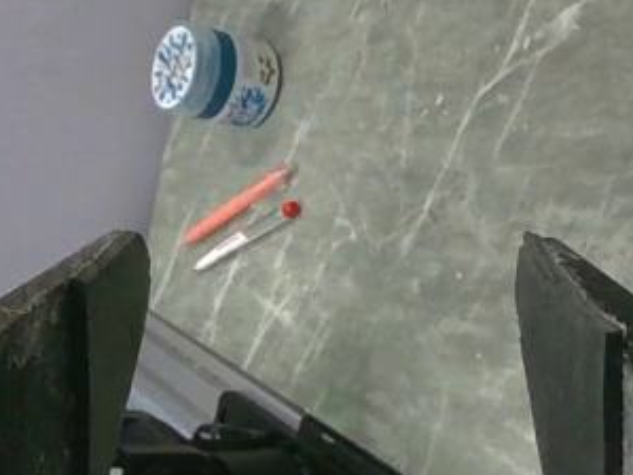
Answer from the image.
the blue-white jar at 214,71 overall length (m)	0.091
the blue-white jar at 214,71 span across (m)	0.060
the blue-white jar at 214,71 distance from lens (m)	0.623
